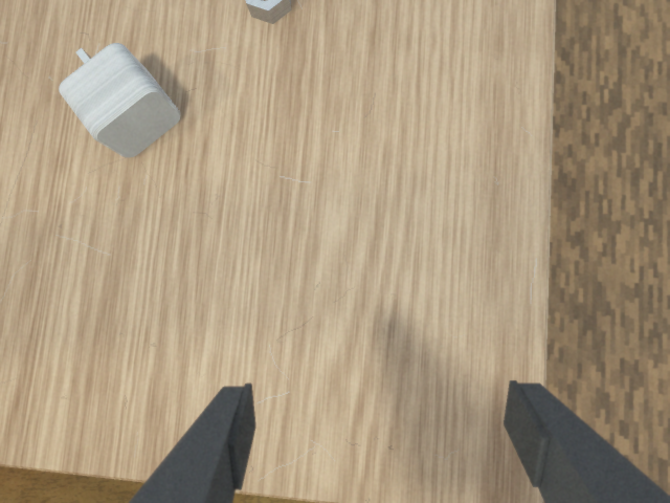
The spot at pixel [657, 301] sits 38.4 in from the camera.
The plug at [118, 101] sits 9.6 in from the camera.
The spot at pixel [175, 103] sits 11.3 in from the camera.
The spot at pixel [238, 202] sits 10.8 in from the camera.
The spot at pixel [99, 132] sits 9.6 in from the camera.
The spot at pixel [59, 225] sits 11.1 in from the camera.
